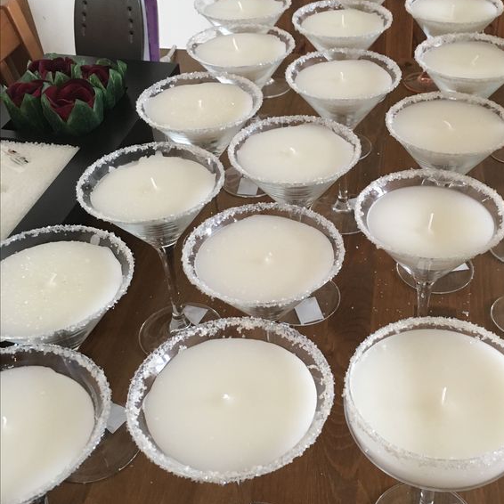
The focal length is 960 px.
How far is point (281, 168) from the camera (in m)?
0.718
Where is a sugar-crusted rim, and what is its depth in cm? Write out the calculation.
Location: (213, 334)
Endpoints: (127, 421), (329, 369)
Size in pixels = √((329 - 127)² + (421 - 369)²) = 209 px
Physical size ≈ 11.3 cm
Depth = focal length × physical size / size in pixels = 960 × 11.3 / 209 = 51.9 cm
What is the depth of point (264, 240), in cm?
64.3
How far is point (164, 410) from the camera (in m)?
0.520
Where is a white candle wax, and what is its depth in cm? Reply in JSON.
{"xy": [439, 407], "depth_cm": 52.0}
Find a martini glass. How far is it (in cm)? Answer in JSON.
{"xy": [250, 440], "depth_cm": 50.9}
